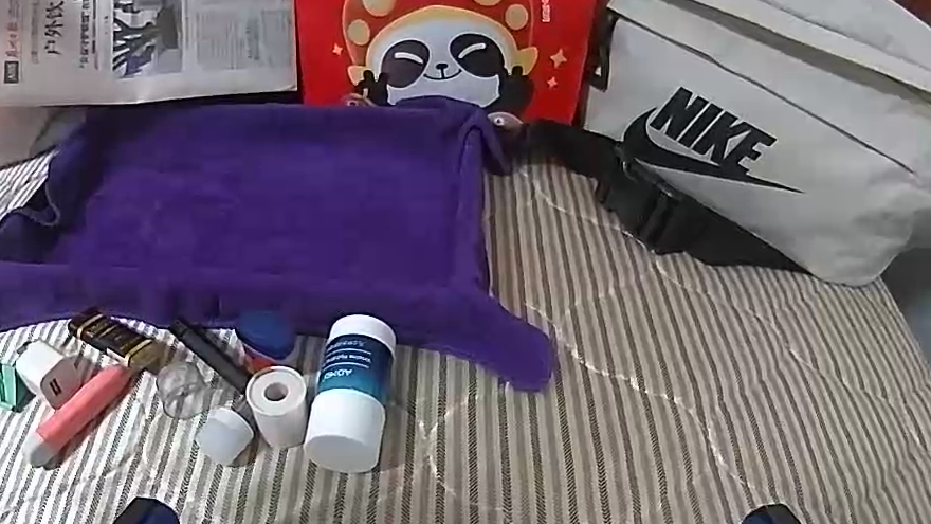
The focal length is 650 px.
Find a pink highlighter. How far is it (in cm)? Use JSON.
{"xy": [79, 410], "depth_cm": 30.2}
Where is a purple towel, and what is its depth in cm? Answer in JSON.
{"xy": [268, 224], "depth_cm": 42.8}
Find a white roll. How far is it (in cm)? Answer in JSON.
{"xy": [278, 404], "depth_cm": 29.7}
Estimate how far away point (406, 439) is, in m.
0.320
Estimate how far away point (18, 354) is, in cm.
34.1
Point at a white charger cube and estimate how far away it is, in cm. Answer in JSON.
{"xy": [48, 367], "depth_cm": 30.5}
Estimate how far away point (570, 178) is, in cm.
49.5
